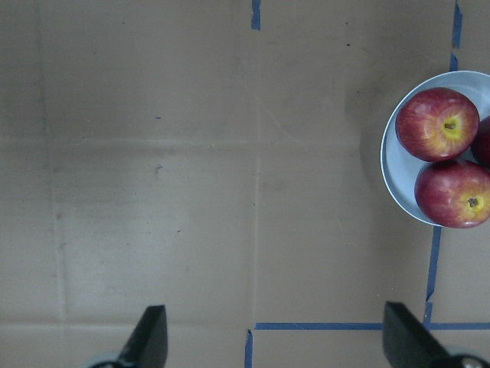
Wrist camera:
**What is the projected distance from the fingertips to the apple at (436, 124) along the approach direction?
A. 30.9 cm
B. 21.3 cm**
B

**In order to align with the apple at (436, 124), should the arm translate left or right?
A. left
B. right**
B

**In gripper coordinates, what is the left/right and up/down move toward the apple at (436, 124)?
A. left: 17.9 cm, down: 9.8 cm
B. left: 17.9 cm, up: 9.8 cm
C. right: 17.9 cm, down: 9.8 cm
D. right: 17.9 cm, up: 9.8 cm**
D

